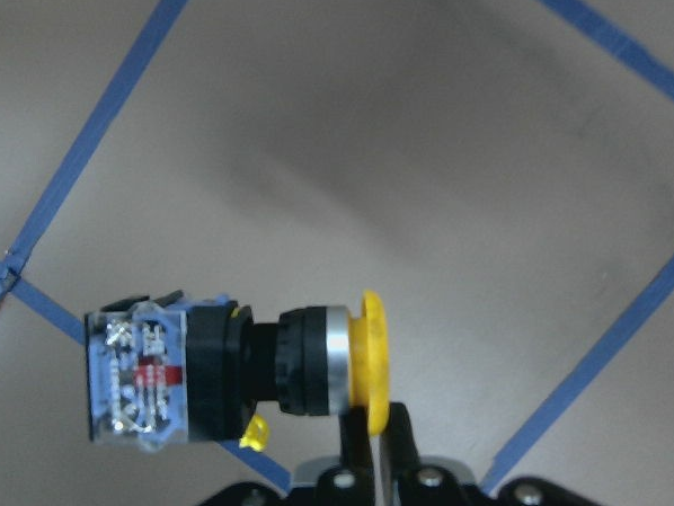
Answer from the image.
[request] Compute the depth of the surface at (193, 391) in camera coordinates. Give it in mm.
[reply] It's 130 mm away.
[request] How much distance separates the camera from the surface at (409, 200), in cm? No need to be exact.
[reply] 22 cm from the camera.
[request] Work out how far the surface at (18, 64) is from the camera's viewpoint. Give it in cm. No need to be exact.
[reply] It's 23 cm away.
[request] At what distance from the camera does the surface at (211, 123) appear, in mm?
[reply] Around 224 mm.
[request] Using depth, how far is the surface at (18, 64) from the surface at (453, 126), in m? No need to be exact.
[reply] I'd say 0.19 m.
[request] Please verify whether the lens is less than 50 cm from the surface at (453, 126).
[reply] yes
